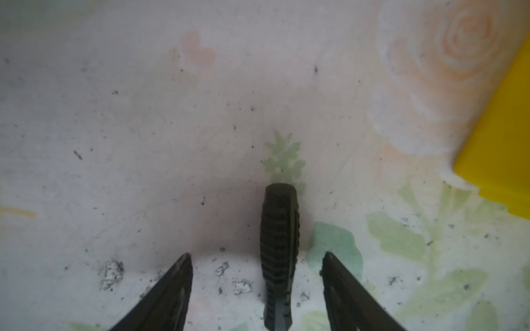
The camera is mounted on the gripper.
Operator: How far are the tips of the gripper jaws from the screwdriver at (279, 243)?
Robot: About 0.8 inches.
